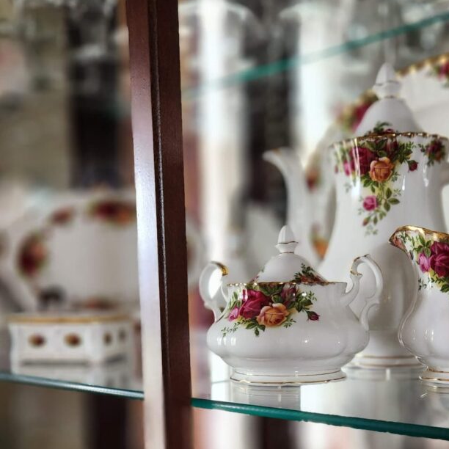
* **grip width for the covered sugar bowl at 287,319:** 0.118 metres
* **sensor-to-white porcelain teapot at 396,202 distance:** 0.738 metres
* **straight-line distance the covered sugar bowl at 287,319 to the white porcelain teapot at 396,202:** 0.144 metres
